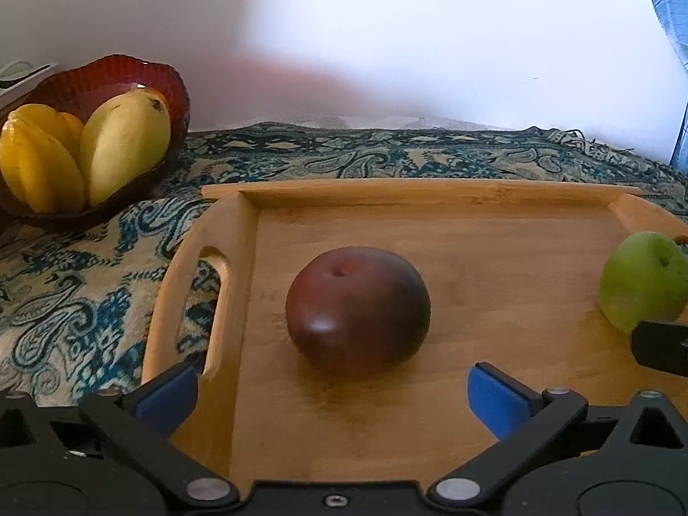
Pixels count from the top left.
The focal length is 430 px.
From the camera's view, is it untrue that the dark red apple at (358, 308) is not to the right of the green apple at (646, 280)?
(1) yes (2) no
(2) no
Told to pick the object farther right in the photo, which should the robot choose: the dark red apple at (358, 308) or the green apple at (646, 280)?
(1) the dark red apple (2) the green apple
(2) the green apple
